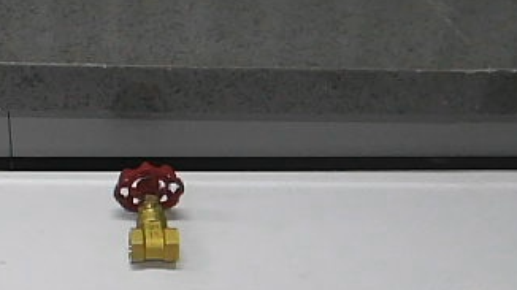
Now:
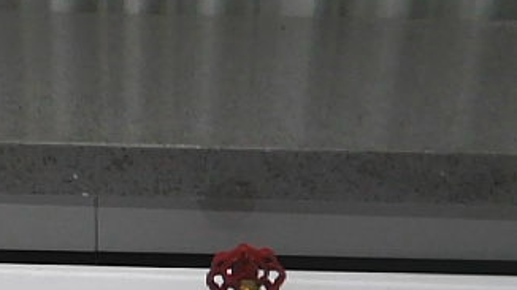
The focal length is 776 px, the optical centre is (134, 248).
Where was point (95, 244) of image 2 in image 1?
[9, 151]
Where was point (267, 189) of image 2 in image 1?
[168, 102]
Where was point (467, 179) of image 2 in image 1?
[346, 92]
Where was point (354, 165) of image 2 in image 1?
[247, 81]
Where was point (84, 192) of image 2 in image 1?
out of view
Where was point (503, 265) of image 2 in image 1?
[376, 162]
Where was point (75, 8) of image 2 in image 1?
out of view
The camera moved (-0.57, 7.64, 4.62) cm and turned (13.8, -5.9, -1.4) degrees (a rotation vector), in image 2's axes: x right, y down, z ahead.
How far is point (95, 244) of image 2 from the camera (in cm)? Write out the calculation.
Same point in image 1: (9, 151)
Lens distortion: small
Corrected for the turn = (9, 151) rotated by (-13.8, 5.9, 1.4) degrees = (90, 337)
Parallax in y = 337 − 244 = 93 px
Pixels from centre = 337 − 248 = 89 px
Depth = (focal length × move down − pixels from centre × move ahead) ÷ parallax = (776 × 7.64 − 89 × 4.62) ÷ 93 = (5928.64 − 411.18) ÷ 93 = 5517.46 ÷ 93 = 59.3 cm
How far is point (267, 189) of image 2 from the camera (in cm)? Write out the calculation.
Same point in image 1: (168, 102)
Lens distortion: small
Corrected for the turn = (168, 102) rotated by (-13.8, 5.9, 1.4) degrees = (249, 292)
Parallax in y = 292 − 189 = 103 px
Pixels from centre = 292 − 248 = 44 px
Depth = (focal length × move down − pixels from centre × move ahead) ÷ parallax = (776 × 7.64 − 44 × 4.62) ÷ 103 = (5928.64 − 203.28) ÷ 103 = 5725.36 ÷ 103 = 55.6 cm
